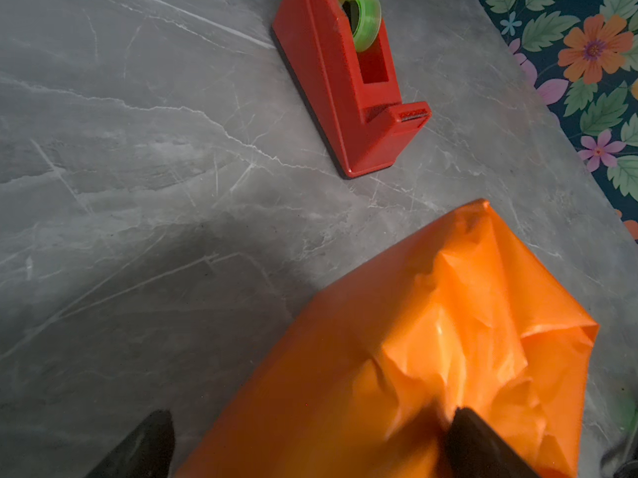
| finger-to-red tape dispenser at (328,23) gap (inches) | 9.7 |
